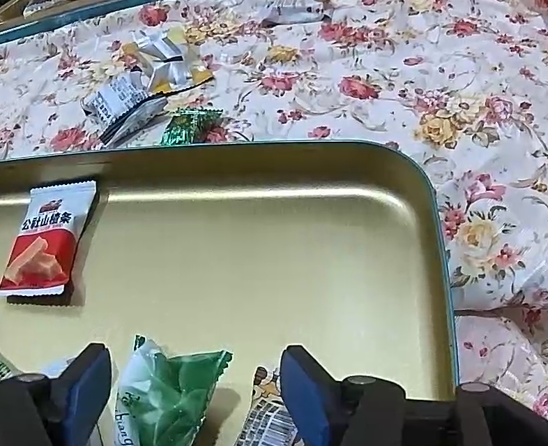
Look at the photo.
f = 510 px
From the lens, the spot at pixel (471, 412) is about 8.0 centimetres away.
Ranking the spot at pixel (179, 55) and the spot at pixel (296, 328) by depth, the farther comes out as the spot at pixel (179, 55).
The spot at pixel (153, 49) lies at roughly 38.7 centimetres from the camera.
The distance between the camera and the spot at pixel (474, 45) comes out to 36.6 centimetres.
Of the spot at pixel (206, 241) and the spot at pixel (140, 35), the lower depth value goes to the spot at pixel (206, 241).
